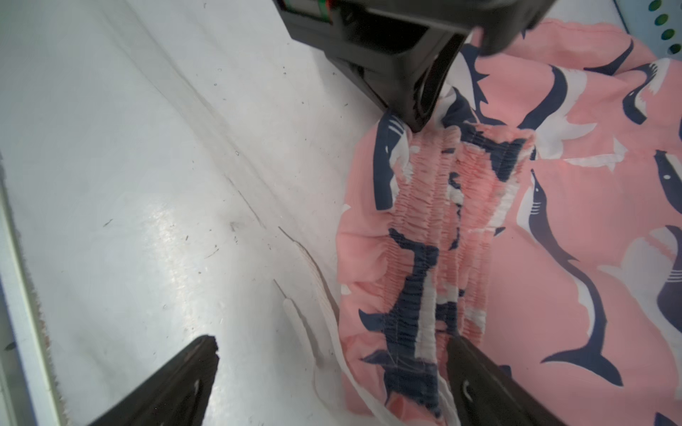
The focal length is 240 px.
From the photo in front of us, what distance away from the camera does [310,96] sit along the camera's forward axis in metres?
0.178

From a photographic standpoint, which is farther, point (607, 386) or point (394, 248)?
point (607, 386)

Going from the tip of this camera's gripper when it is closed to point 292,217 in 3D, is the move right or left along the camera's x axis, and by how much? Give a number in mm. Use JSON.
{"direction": "left", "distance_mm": 29}

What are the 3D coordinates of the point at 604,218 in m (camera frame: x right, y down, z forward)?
(0.222, 0.004, 0.196)

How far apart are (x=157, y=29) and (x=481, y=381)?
25.2cm

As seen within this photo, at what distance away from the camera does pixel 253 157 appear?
0.163 m

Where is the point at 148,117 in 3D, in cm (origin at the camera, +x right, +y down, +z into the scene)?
(-12.0, -5.8, 15.3)

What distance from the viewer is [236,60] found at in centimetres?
17.0

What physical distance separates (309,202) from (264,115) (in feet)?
0.215

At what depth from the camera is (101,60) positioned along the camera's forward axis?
0.499ft

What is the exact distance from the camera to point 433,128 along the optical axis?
0.437 feet

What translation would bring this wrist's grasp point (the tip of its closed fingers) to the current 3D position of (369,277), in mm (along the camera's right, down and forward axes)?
(17, -21, 24)

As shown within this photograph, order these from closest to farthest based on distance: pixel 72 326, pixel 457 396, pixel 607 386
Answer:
1. pixel 457 396
2. pixel 72 326
3. pixel 607 386

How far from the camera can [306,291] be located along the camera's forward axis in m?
0.159

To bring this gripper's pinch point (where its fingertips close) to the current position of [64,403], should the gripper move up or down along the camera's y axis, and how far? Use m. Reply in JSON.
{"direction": "down", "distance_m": 0.043}

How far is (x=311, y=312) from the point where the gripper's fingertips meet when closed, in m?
0.065

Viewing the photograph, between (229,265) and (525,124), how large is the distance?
239 millimetres

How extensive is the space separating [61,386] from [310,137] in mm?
194

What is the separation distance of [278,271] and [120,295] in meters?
0.089

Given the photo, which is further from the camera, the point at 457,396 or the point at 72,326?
the point at 72,326

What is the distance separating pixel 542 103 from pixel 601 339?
0.539 ft

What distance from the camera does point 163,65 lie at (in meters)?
0.160

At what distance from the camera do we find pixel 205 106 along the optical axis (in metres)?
0.162

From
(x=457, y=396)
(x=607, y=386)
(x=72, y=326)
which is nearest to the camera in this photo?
(x=457, y=396)

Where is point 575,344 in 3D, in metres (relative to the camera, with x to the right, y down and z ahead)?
(0.168, 0.085, 0.166)

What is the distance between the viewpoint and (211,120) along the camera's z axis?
0.161m
